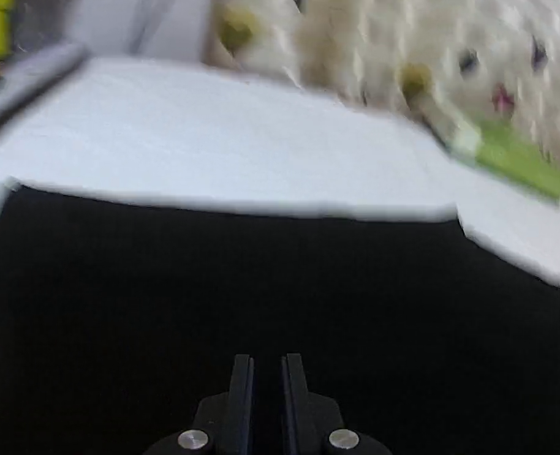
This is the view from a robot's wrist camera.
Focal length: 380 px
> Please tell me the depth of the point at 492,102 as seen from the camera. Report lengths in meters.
The distance between the lens and the point at 492,102 is 0.598 meters.
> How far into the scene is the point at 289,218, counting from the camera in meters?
The estimated depth of the point at 289,218 from the camera is 0.238 meters.
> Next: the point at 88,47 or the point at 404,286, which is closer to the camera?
Looking at the point at 88,47 and the point at 404,286, what sits nearer the lens is the point at 404,286.
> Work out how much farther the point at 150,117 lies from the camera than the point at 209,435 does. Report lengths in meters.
Along the optical axis, the point at 150,117 lies beyond the point at 209,435 by 0.246 meters.
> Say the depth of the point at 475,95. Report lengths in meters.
The camera is separated from the point at 475,95 by 0.588 meters.
